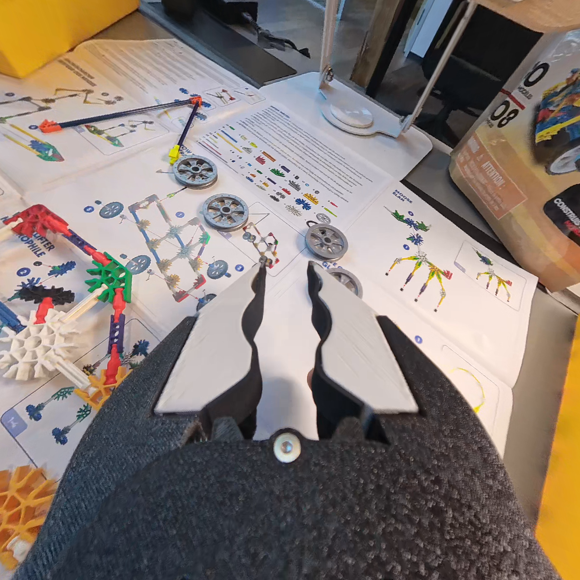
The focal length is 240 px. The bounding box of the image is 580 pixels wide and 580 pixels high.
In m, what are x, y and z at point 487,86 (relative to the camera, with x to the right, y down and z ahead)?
(1.120, -1.153, 1.379)

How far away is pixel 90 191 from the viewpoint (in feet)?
0.640

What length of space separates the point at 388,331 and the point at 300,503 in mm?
59

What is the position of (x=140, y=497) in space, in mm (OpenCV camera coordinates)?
(-27, 38, 44)

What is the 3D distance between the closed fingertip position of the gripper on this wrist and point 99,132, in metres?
0.233

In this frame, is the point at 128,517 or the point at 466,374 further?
the point at 466,374

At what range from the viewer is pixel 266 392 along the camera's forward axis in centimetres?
15.2

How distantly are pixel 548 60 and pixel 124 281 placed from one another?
44.6 centimetres

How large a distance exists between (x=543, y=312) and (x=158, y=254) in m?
0.357

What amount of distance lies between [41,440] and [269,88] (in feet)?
1.381

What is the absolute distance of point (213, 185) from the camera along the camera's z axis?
0.227m

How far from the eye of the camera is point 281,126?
11.64 inches

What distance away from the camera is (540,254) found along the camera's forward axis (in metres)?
0.251

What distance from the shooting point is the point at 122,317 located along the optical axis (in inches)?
5.63

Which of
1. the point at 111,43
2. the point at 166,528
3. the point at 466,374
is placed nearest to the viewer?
the point at 166,528

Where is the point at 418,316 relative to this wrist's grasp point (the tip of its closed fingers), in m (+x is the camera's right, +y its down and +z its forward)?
(0.108, 0.037, 0.052)

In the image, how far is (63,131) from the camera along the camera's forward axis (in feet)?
0.714

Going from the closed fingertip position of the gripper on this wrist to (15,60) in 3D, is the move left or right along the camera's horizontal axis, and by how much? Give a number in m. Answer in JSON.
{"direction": "left", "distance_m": 0.258}

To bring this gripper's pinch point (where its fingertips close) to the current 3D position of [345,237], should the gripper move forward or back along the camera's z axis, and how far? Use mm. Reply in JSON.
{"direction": "forward", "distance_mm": 67}

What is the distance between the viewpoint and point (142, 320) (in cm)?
15.7

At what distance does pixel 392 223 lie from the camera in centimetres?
25.4

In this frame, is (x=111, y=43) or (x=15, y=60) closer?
(x=15, y=60)

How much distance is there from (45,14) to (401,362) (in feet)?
1.448

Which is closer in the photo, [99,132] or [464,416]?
[464,416]

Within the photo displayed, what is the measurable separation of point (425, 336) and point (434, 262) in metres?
0.085

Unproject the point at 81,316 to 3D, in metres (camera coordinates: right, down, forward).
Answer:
(-0.129, 0.016, 0.151)

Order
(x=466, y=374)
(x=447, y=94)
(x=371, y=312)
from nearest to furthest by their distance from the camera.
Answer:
(x=371, y=312)
(x=466, y=374)
(x=447, y=94)
